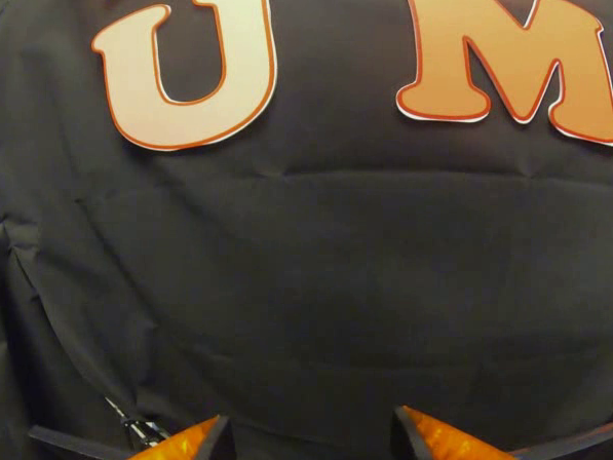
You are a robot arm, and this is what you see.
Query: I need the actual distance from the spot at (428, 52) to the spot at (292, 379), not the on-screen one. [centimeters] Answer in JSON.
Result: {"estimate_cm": 67.5}
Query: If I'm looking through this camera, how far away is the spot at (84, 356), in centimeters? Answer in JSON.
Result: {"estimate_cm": 52.8}
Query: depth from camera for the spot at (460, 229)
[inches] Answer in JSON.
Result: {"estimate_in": 17.0}
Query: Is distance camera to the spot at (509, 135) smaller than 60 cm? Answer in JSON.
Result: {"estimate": true}
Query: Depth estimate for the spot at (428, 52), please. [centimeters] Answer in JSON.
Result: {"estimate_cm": 34.3}
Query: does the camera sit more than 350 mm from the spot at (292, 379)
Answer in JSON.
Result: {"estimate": true}
